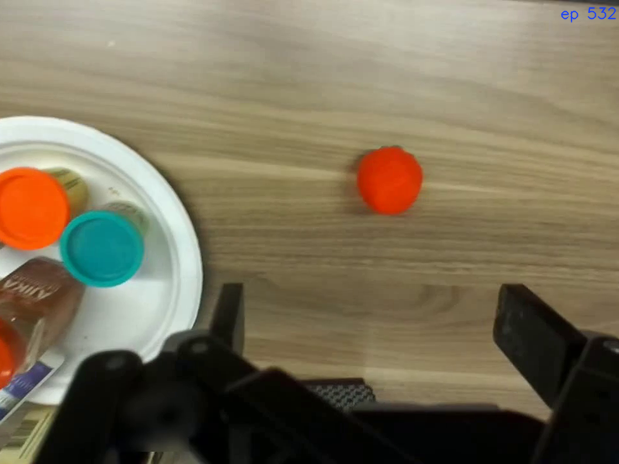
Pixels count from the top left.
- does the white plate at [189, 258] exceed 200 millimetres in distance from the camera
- yes
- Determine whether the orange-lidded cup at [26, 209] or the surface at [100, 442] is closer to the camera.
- the surface at [100, 442]
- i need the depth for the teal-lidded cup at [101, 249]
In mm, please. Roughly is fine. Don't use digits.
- two hundred ninety-three millimetres
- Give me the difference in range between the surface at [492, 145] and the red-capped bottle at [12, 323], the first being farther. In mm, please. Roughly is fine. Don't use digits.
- eighty-seven millimetres
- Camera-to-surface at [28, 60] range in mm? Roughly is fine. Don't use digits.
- three hundred nine millimetres
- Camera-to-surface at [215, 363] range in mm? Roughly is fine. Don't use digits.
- one hundred six millimetres
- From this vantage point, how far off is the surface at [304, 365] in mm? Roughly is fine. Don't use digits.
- three hundred ninety millimetres
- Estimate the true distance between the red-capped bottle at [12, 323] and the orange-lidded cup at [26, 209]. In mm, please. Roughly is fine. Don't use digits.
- seventy millimetres
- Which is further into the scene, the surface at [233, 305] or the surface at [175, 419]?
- the surface at [233, 305]
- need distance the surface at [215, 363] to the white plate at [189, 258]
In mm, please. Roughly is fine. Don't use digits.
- two hundred forty millimetres
